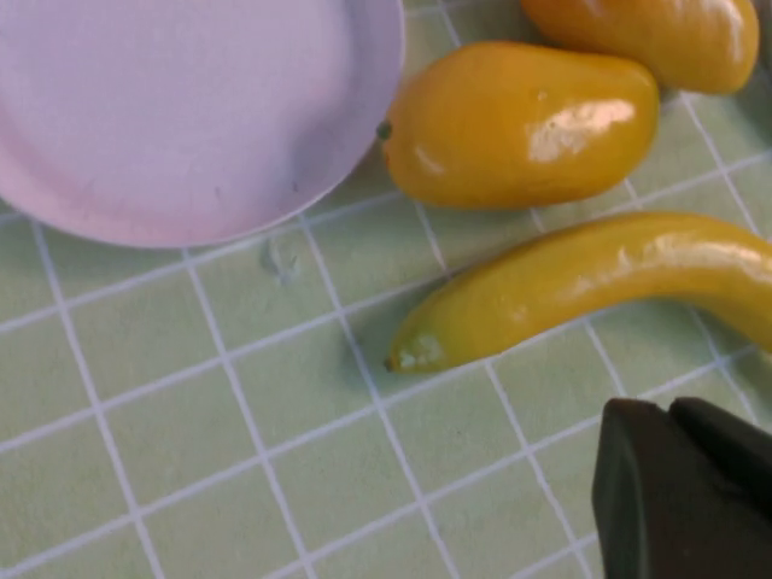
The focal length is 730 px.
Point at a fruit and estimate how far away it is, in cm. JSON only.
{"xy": [508, 126], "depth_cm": 26.2}
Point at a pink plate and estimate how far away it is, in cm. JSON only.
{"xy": [167, 123], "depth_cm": 29.9}
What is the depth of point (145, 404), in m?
0.272
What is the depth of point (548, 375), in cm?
29.8
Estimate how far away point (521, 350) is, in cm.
30.0
